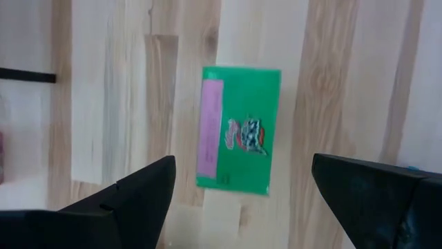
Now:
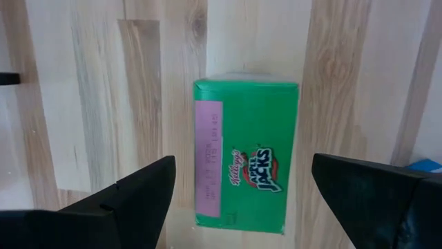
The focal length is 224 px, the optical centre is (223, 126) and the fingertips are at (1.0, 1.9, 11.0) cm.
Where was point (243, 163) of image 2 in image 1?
[237, 130]
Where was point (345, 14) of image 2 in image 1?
[333, 38]
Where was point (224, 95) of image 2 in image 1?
[225, 77]
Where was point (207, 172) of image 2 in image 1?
[208, 138]
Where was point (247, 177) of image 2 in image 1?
[239, 141]
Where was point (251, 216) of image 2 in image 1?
[241, 177]
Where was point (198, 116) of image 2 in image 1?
[204, 94]
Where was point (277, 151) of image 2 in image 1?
[264, 121]
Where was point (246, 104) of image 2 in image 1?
[241, 83]
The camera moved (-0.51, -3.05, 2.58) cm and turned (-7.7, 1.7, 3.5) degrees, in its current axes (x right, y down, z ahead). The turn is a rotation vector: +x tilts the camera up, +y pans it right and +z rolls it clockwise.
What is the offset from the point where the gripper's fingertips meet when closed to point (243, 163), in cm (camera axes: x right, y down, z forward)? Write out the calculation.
Same point in image 1: (237, 130)
Lens distortion: small
Without the rotation = (237, 130) rotated by (7.7, -1.7, -3.5) degrees = (230, 99)
Shift in y = 99 - 163 = -64 px
Pixels from centre = 99 - 126 = -27 px
Depth = (focal length * move down - pixels from centre * move ahead) / shift = (224 * (-3.05) - (-27) * 2.58) / (-64) = (-683.2 - (-69.66)) / (-64) = -613.54 / (-64) = 9.6 cm
Right of the camera = (x - centre x) * depth / focal length = (243 - 223) * 9.6 / 224 = 0.9 cm
Down from the camera = (y - centre y) * depth / focal length = (163 - 126) * 9.6 / 224 = 1.6 cm
From the fingertips = (right, down, depth) - fingertips = (0.9, 1.6, 9.6) - (1.0, 1.9, 11.0) = (-0.1, -0.3, -1.4) cm
Between the fingers? yes
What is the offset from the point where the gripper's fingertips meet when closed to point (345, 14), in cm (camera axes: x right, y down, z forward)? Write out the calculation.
Same point in image 1: (333, 38)
Lens distortion: small
Without the rotation = (333, 38) rotated by (7.7, -1.7, -3.5) degrees = (325, -4)
Shift in x = 325 - 345 = -20 px
Pixels from centre = 325 - 223 = 102 px
Depth = (focal length * move right - pixels from centre * move ahead) / shift = (224 * (-0.51) - 102 * 2.58) / (-20) = (-114.24 - 263.16) / (-20) = -377.4 / (-20) = 18.9 cm
Right of the camera ≈ 10.5 cm
Down from the camera ≈ -9.5 cm
From the fingertips = (right, down, depth) - fingertips = (10.5, -9.5, 18.9) - (1.0, 1.9, 11.0) = (9.5, -11.4, 7.9) cm
Between the fingers? no
